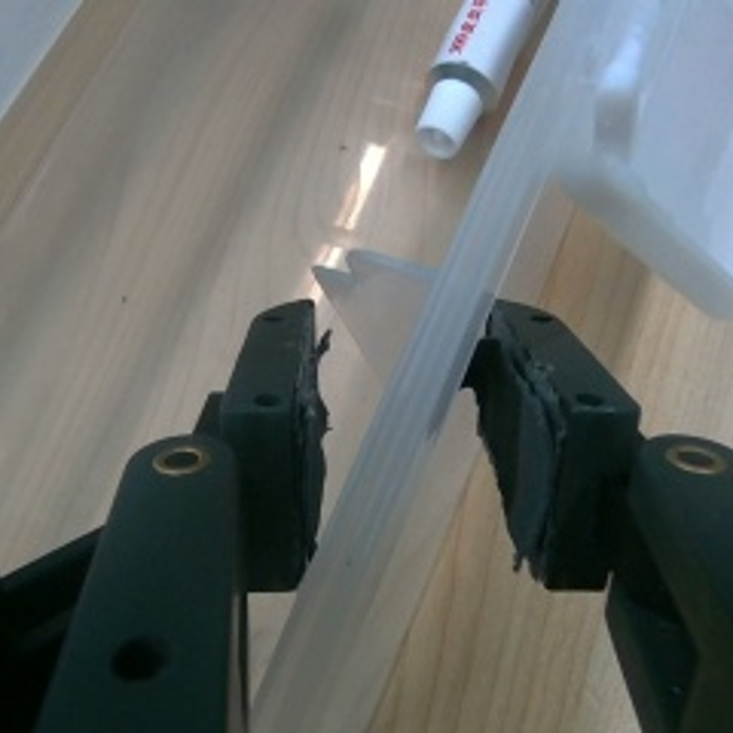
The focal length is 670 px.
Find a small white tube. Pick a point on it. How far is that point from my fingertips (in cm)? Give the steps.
Where the fingertips would meet: pixel (413, 378), depth ~ 11.2 cm
Small white tube: pixel (474, 65), depth ~ 17.6 cm
Forward = object depth - fingertip depth = 17.6 - 11.2 = 6.4 cm
Right of the fingertips ~ 2.2 cm
Down from the fingertips ~ -8.2 cm
Straight-line distance = sqrt(forward**2 + right**2 + down**2) = sqrt(6.4**2 + 2.2**2 + (-8.2)**2) = 10.6 cm
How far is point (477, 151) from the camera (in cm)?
19.4
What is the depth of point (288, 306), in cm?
10.9
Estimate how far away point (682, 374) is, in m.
0.162
